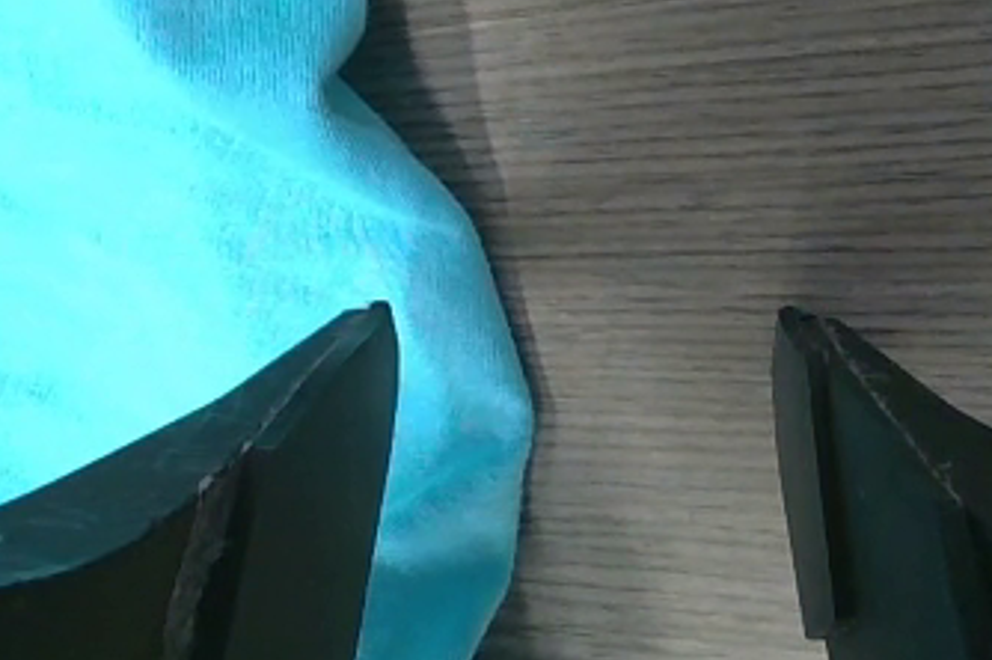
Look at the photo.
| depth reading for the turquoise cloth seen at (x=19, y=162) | 17.0 cm |
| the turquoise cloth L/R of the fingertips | Left |
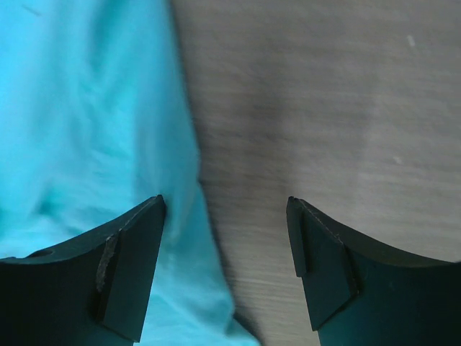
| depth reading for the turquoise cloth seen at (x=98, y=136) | 15.3 cm |
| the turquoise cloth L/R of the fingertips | Left |
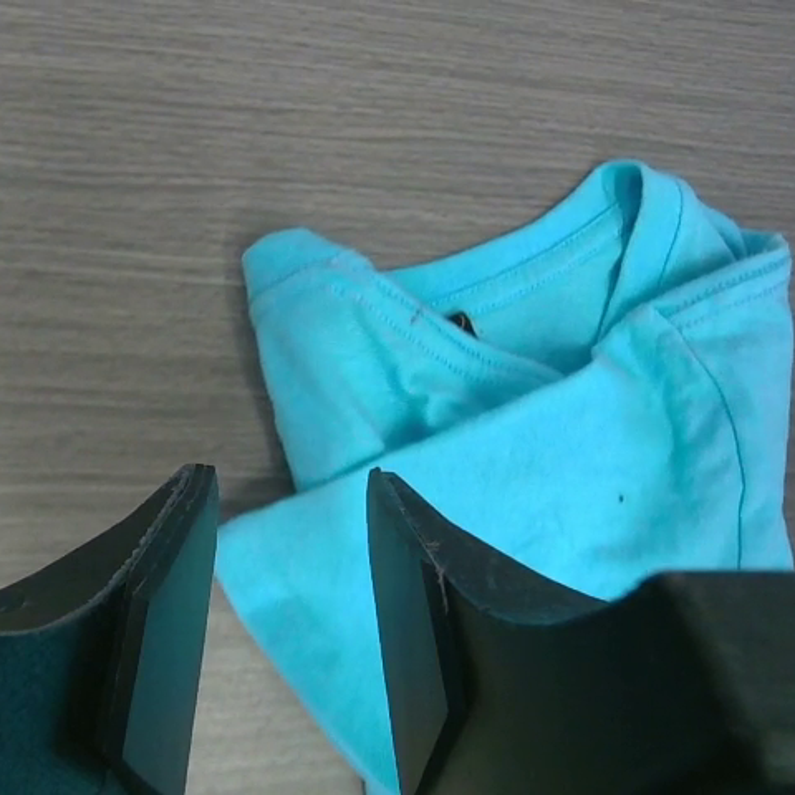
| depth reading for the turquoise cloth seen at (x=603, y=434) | 21.8 cm |
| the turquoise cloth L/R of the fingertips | Right |
